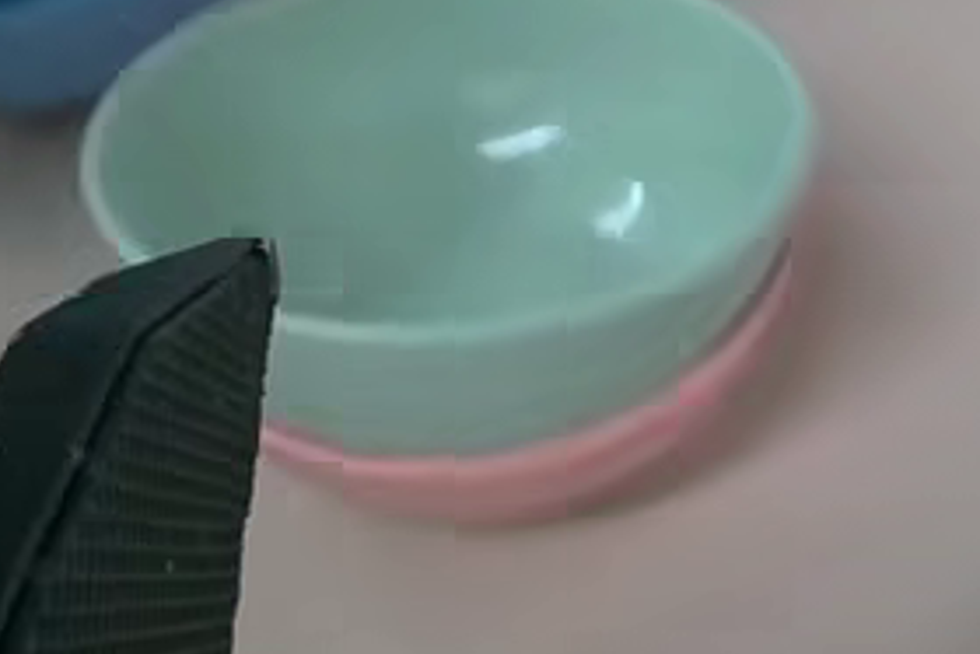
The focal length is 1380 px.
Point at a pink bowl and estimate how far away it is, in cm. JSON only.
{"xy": [533, 484], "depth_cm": 24.9}
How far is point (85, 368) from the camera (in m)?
0.07
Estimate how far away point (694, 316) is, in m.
0.24
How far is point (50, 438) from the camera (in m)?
0.07
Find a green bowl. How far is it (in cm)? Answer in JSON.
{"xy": [523, 169], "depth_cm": 32.7}
